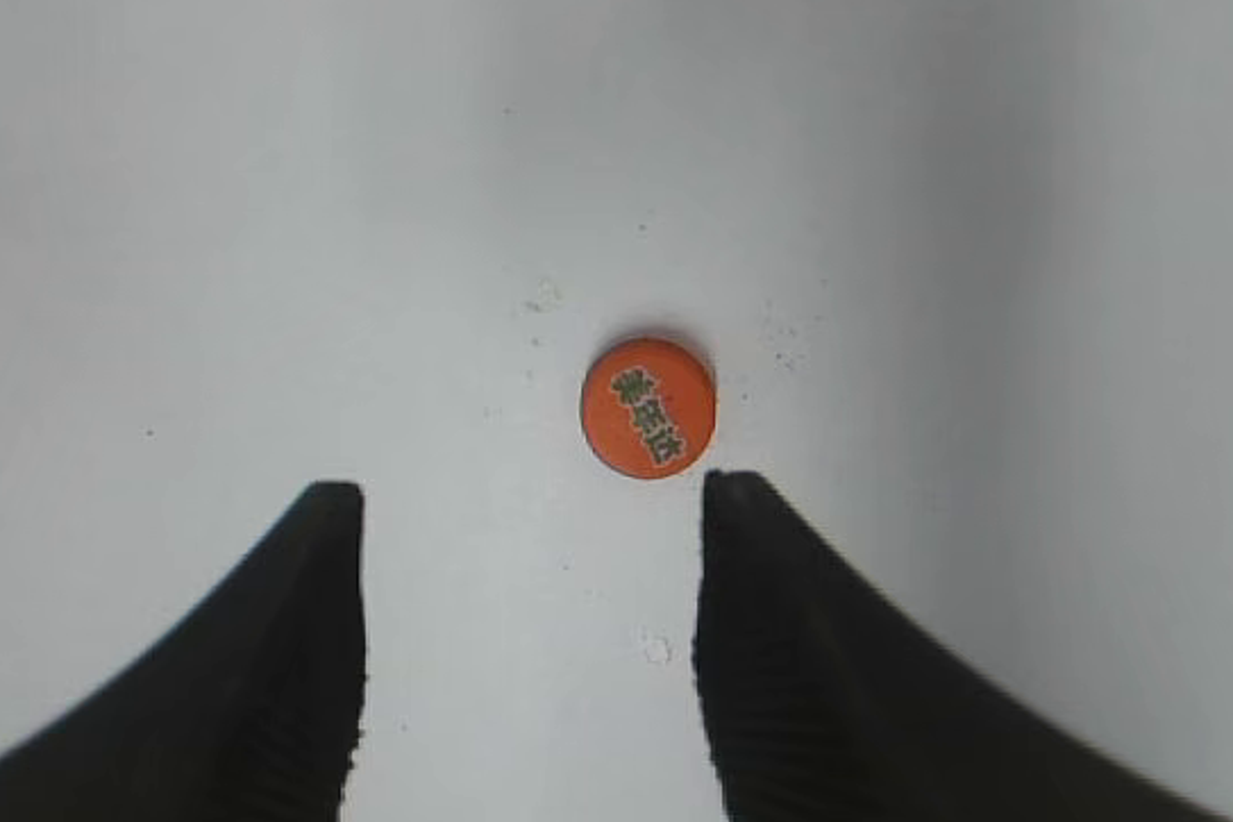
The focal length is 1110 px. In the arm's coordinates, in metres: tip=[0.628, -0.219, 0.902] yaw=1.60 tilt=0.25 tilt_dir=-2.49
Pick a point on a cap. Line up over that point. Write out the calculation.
Cap: pixel (650, 407)
Spot straight below the gripper: (608, 330)
Offset right in the image ≈ 0.010 m
Offset up in the image ≈ -0.015 m
Image right, in the arm's axes = (cos(yaw), sin(yaw)) = (cos(1.60), sin(1.60)) = (-0.029, 1.000)
Image up, in the arm's axes = (-sin(yaw), cos(yaw)) = (-1.000, -0.029)
Move = offset right × image right + offset up × image up = 0.010 × (-0.029, 1.000) + (-0.015) × (-1.000, -0.029) = (0.015, 0.010) m
New position = tip + move = (0.628, -0.219) + (0.015, 0.010) = (0.643, -0.209) m
Distance to move = √(0.015² + 0.010²) = 0.018 m
Lined up before moving (within 0.02 m)? 0.018 < 0.02, so yes
